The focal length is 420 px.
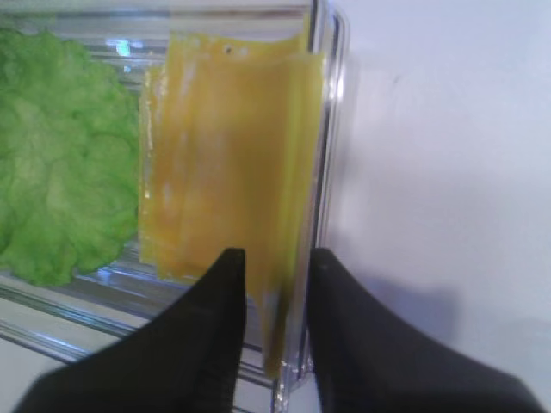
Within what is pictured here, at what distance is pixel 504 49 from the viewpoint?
0.512 feet

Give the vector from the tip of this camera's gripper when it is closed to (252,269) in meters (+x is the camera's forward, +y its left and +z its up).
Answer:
(0.024, 0.008, -0.001)

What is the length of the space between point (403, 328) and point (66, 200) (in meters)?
0.176

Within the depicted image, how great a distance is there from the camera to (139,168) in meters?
0.187

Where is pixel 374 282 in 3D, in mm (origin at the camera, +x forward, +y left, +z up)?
(184, -42, -39)

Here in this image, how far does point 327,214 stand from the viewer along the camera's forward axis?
0.187m

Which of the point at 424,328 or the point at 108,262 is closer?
the point at 424,328

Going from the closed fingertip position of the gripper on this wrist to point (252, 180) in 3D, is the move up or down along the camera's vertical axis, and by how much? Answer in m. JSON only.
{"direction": "up", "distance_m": 0.030}

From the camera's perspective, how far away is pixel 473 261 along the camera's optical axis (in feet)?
0.552

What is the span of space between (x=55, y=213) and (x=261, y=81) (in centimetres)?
12.8

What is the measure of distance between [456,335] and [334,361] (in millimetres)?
116

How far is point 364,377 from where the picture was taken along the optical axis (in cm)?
5.7

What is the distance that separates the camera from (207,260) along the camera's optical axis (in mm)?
169

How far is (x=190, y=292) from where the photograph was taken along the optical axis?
3.53 inches

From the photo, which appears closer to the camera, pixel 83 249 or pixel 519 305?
pixel 519 305

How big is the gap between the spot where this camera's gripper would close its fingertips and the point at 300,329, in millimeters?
41

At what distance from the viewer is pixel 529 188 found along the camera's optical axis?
6.23 inches

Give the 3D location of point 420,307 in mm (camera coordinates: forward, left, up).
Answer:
(178, -60, -48)

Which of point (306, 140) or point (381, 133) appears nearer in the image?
point (306, 140)

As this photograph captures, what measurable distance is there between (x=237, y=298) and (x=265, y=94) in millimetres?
69

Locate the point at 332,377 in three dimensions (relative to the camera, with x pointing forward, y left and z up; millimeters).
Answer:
(82, -11, -36)

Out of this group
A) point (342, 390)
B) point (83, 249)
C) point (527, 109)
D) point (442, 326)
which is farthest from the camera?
point (83, 249)

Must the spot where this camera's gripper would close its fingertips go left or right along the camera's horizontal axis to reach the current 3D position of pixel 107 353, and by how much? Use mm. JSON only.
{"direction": "left", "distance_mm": 26}

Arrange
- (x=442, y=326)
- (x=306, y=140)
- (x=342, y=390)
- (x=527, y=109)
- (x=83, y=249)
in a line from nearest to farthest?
(x=342, y=390) < (x=306, y=140) < (x=527, y=109) < (x=442, y=326) < (x=83, y=249)

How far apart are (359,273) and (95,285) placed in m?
0.126

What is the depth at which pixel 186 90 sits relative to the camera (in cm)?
16.4

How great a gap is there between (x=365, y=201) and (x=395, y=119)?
3.7 centimetres
